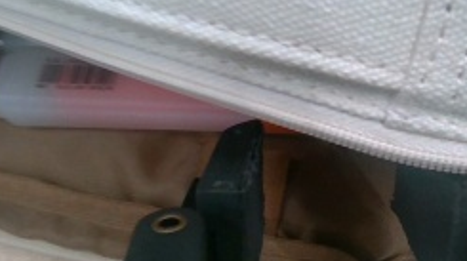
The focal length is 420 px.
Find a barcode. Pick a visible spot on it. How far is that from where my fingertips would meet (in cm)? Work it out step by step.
Where the fingertips would meet: pixel (327, 153), depth: about 11.2 cm
Barcode: pixel (67, 73), depth: about 12.4 cm
Ahead = object depth - fingertip depth = 12.4 - 11.2 = 1.2 cm
Right of the fingertips: about -7.7 cm
Down from the fingertips: about -2.3 cm
Distance = sqrt(ahead^2 + right^2 + down^2) = sqrt(1.2^2 + (-7.7)^2 + (-2.3)^2) = 8.1 cm
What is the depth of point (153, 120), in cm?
12.4
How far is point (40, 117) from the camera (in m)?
0.124
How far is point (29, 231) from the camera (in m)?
0.118
